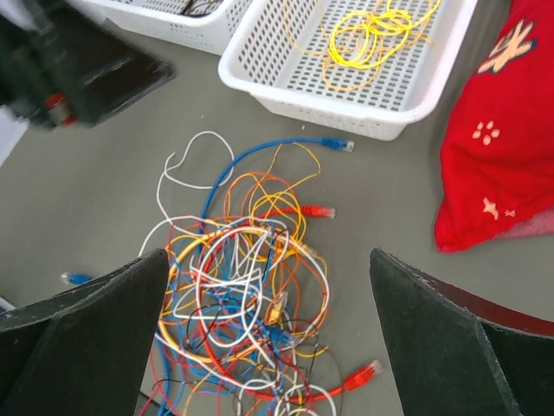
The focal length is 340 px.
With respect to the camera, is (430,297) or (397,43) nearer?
(430,297)

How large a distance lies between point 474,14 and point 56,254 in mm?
716

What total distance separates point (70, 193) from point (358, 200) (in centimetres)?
45.5

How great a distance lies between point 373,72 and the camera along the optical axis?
19.19 inches

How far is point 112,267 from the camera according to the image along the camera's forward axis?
0.477 metres

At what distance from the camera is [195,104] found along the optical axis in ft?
1.812

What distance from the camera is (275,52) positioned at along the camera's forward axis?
1.631 ft

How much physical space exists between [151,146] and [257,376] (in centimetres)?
37.7

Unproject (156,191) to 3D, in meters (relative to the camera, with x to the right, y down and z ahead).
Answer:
(-0.180, -0.028, 0.506)

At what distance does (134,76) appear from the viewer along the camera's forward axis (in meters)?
0.232

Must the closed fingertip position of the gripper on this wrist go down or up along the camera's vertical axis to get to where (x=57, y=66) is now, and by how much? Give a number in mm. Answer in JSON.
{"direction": "up", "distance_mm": 104}

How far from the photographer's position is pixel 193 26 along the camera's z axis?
476mm

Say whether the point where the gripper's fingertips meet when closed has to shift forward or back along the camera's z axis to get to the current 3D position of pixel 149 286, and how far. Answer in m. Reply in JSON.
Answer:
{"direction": "back", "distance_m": 0.025}

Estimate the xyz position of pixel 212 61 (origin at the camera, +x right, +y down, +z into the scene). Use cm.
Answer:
(-11.0, -25.7, 57.9)

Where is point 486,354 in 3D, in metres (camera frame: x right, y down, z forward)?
(0.043, 0.029, 0.068)

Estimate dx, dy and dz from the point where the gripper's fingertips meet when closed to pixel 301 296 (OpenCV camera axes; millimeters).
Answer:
(33, 81, 251)

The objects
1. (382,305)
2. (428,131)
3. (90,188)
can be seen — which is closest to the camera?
(382,305)

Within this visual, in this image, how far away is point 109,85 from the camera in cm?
21.7

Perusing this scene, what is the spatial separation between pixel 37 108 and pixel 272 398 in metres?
0.340

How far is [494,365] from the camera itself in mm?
66

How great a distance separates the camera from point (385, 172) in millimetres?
433

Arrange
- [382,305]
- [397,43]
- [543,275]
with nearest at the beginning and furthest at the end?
[382,305] → [543,275] → [397,43]

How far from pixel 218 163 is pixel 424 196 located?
0.284 metres

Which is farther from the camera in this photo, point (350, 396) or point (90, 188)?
point (90, 188)

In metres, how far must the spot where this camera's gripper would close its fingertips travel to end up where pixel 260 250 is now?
0.284

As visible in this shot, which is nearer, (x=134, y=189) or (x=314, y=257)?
(x=314, y=257)

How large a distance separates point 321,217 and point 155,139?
11.91 inches
